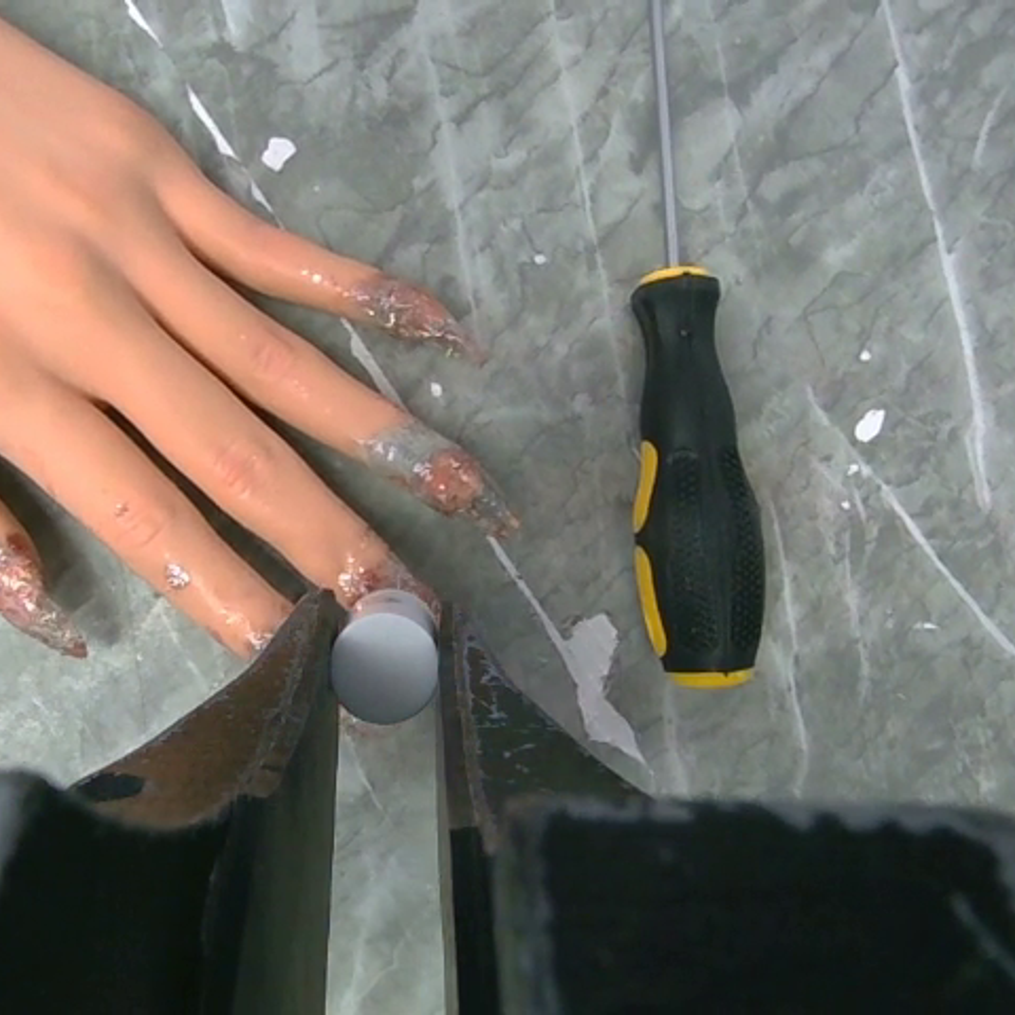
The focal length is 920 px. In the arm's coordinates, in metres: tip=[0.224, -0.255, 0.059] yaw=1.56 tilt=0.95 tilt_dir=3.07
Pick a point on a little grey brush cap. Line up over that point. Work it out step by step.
Little grey brush cap: at (385, 662)
Going straight down, the gripper lands at: (398, 620)
Error right in the picture: about -0.003 m
Error up in the picture: about -0.005 m
Picture right, in the arm's axes = (cos(yaw), sin(yaw)) = (cos(1.56), sin(1.56)) = (0.011, 1.000)
Picture up, in the arm's axes = (-sin(yaw), cos(yaw)) = (-1.000, 0.011)
Move = error right * picture right + error up * picture up = -0.003 * (0.011, 1.000) + (-0.005) * (-1.000, 0.011) = (0.005, -0.003) m
Goal = tip + move = (0.224, -0.255) + (0.005, -0.003) = (0.229, -0.258) m
Distance to move = sqrt(0.005^2 + (-0.003)^2) = 0.006 m
Already lined up (within 0.02 m)? 0.006 < 0.02, so yes
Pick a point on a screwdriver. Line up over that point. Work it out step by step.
Screwdriver: at (694, 508)
Going straight down, the gripper lands at: (398, 620)
Error right in the picture: about 0.058 m
Error up in the picture: about 0.020 m
Picture right, in the arm's axes = (cos(yaw), sin(yaw)) = (cos(1.56), sin(1.56)) = (0.011, 1.000)
Picture up, in the arm's axes = (-sin(yaw), cos(yaw)) = (-1.000, 0.011)
Move = error right * picture right + error up * picture up = 0.058 * (0.011, 1.000) + 0.020 * (-1.000, 0.011) = (-0.019, 0.058) m
Goal = tip + move = (0.224, -0.255) + (-0.019, 0.058) = (0.205, -0.197) m
Distance to move = sqrt((-0.019)^2 + 0.058^2) = 0.061 m
Already lined up (within 0.02 m)? 0.061 >= 0.02, so no
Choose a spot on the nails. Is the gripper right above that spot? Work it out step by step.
Nails: at (455, 478)
Going straight down, the gripper lands at: (398, 620)
Error right in the picture: about 0.012 m
Error up in the picture: about 0.025 m
Picture right, in the arm's axes = (cos(yaw), sin(yaw)) = (cos(1.56), sin(1.56)) = (0.011, 1.000)
Picture up, in the arm's axes = (-sin(yaw), cos(yaw)) = (-1.000, 0.011)
Move = error right * picture right + error up * picture up = 0.012 * (0.011, 1.000) + 0.025 * (-1.000, 0.011) = (-0.025, 0.012) m
Goal = tip + move = (0.224, -0.255) + (-0.025, 0.012) = (0.199, -0.243) m
Distance to move = sqrt((-0.025)^2 + 0.012^2) = 0.028 m
Lined up (within 0.02 m)? 0.028 >= 0.02, so no
